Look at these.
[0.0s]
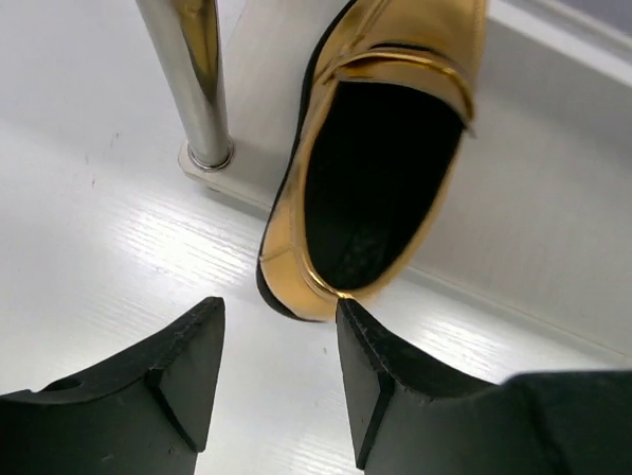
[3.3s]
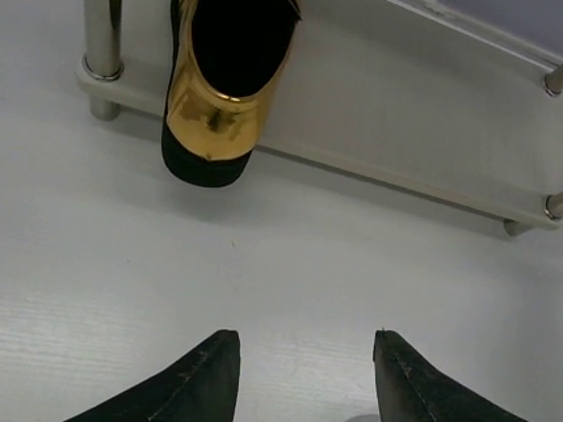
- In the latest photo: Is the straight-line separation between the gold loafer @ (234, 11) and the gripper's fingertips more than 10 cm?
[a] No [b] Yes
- b
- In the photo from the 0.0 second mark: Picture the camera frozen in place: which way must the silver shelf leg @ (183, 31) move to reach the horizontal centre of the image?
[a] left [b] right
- b
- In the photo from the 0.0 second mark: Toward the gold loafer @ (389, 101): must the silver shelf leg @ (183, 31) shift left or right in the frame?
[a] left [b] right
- b
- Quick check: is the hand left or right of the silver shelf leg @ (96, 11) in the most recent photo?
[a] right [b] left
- a
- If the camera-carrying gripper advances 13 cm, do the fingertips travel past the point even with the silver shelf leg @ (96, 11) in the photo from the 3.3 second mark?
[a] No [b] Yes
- a
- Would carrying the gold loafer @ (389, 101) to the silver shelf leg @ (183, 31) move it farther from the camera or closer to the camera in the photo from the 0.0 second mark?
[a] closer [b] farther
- a
